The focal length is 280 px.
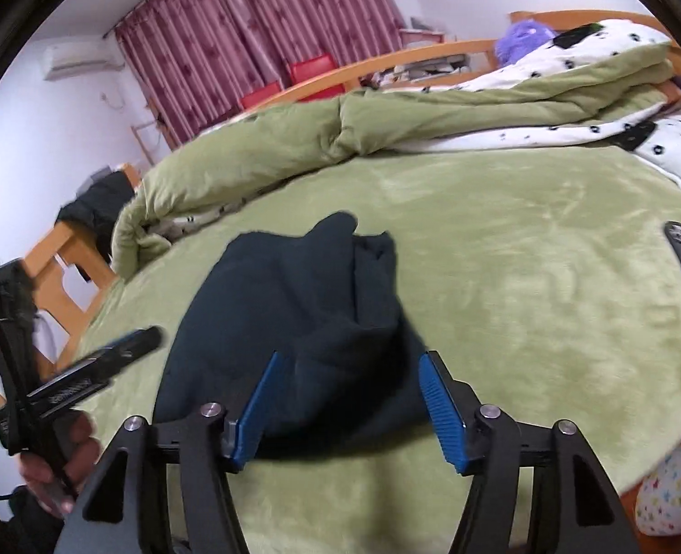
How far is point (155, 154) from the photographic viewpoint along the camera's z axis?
81.08 inches

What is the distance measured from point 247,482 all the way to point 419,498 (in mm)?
149

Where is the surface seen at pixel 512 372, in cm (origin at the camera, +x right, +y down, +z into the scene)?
(13.1, 7.3, 17.6)

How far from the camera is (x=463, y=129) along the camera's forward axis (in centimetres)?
49.0

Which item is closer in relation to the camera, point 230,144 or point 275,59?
point 230,144

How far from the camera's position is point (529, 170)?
0.367 meters

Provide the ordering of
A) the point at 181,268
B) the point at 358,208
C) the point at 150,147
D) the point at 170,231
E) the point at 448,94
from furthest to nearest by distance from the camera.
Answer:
the point at 150,147
the point at 170,231
the point at 181,268
the point at 448,94
the point at 358,208

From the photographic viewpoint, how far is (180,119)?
6.511 ft

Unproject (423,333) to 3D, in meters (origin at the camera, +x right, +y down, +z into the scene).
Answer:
(0.074, 0.050, 0.240)

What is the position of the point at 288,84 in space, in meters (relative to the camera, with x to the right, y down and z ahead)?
(-0.433, -1.562, 1.870)

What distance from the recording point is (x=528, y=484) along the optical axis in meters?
0.115

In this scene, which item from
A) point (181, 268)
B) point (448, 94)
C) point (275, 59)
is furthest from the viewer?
point (275, 59)

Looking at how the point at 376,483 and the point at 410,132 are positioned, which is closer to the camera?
the point at 376,483

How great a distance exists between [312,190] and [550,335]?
56.6 centimetres

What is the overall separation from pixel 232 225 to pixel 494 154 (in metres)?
0.637

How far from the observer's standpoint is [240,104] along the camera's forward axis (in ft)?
6.396

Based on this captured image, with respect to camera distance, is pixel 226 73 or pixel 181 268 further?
pixel 226 73

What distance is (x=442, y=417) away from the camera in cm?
8.1

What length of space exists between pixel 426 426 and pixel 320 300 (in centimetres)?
14.4

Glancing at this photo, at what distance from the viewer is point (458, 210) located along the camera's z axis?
357 mm

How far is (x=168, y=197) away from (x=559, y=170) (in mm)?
961

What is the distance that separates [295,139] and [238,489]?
0.740m

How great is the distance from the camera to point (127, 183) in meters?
0.962
